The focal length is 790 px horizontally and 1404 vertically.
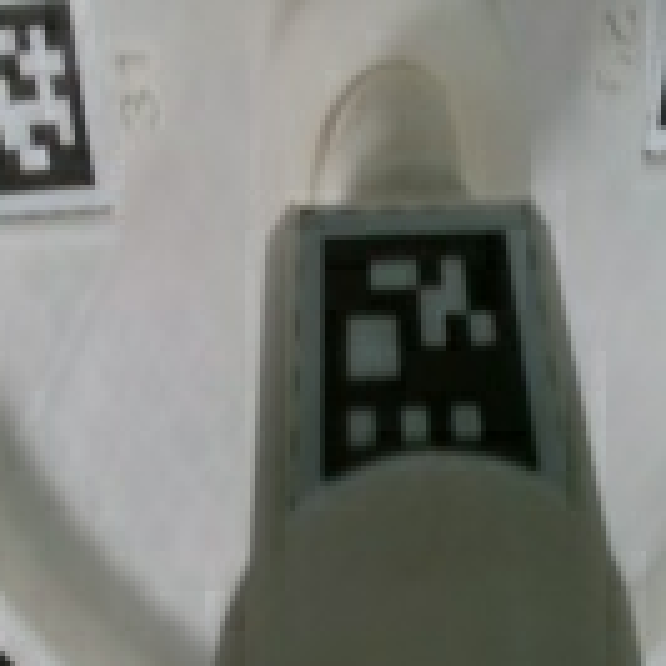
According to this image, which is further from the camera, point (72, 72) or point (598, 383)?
point (598, 383)

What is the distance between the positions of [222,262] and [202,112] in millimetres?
18

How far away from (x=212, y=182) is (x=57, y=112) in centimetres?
2.8

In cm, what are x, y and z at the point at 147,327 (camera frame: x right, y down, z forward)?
(-3.7, -0.1, 16.1)

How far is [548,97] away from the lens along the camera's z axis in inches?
5.85

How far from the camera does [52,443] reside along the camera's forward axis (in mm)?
166

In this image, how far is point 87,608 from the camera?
178 millimetres

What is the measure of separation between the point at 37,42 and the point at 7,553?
0.063m

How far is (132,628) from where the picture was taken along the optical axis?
182mm

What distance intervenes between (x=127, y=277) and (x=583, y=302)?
9.2 cm

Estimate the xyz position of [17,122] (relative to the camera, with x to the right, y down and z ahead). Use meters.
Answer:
(-0.057, -0.021, 0.147)

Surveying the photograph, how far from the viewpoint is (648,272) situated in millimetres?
161

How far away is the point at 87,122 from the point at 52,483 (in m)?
0.047

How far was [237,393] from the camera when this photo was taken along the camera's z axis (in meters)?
0.167

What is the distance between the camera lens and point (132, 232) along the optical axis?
0.508 ft

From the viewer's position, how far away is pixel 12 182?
5.91 inches

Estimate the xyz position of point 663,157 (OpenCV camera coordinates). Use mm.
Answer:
(65, -19, 153)

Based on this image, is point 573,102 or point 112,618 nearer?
point 573,102

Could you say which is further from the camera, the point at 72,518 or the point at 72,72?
the point at 72,518

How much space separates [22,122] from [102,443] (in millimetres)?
41

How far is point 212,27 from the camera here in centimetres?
14.3
